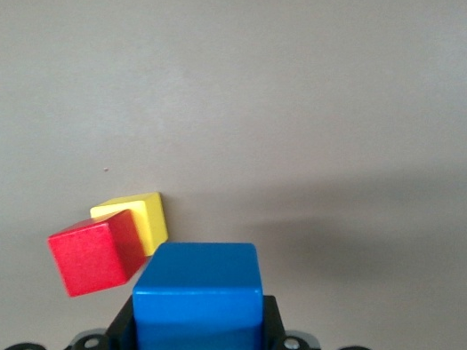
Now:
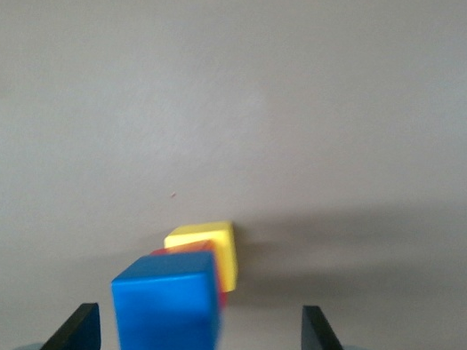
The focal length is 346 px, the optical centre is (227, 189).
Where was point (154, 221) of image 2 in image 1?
[91, 194]
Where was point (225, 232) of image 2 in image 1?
[145, 202]
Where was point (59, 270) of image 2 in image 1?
[10, 242]
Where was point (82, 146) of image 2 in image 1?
[19, 126]
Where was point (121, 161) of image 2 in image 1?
[56, 139]
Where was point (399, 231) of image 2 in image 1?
[315, 196]
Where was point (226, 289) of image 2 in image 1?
[147, 253]
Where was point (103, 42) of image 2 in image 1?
[30, 25]
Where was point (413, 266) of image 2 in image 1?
[329, 228]
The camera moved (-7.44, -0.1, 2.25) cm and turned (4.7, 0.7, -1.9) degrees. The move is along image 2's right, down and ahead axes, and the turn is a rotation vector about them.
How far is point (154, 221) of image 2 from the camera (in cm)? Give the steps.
Same point in image 1: (91, 194)
Lens distortion: small
Corrected for the turn = (91, 194) rotated by (-4.7, -0.7, 1.9) degrees = (85, 218)
Shift in x = 85 - 154 = -69 px
Pixels from centre = 85 - 227 = -142 px
Depth = (focal length * move right - pixels from centre * move ahead) / shift = (346 * (-7.44) - (-142) * 2.25) / (-69) = (-2574.24 - (-319.5)) / (-69) = -2254.74 / (-69) = 32.7 cm
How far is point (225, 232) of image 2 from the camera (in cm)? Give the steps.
Same point in image 1: (145, 202)
Lens distortion: small
Corrected for the turn = (145, 202) rotated by (-4.7, -0.7, 1.9) degrees = (139, 228)
Shift in x = 139 - 225 = -86 px
Pixels from centre = 139 - 227 = -88 px
Depth = (focal length * move right - pixels from centre * move ahead) / shift = (346 * (-7.44) - (-88) * 2.25) / (-86) = (-2574.24 - (-198)) / (-86) = -2376.24 / (-86) = 27.6 cm
